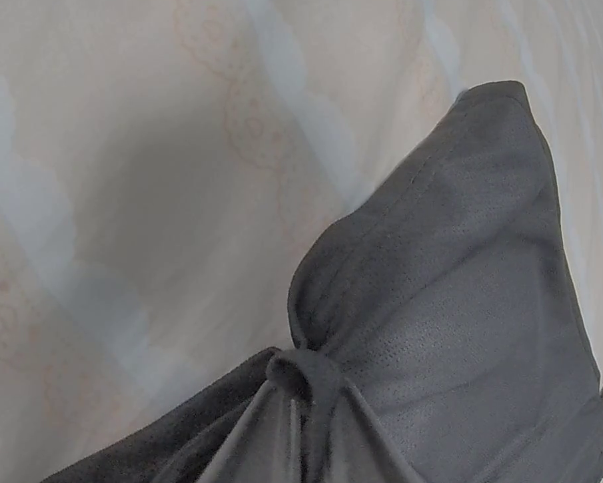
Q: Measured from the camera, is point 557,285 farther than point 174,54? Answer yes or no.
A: Yes
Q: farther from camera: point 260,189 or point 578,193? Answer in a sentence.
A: Ranking point 260,189 and point 578,193 by depth, the farther comes out as point 578,193.
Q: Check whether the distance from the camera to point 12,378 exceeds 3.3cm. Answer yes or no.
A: Yes
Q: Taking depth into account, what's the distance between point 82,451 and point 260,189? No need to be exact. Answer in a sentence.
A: The distance separating point 82,451 and point 260,189 is roughly 8cm.
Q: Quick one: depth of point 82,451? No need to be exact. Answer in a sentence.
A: The range from the camera to point 82,451 is 7cm.
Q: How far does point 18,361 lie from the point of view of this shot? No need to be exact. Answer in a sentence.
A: The range from the camera to point 18,361 is 7cm.
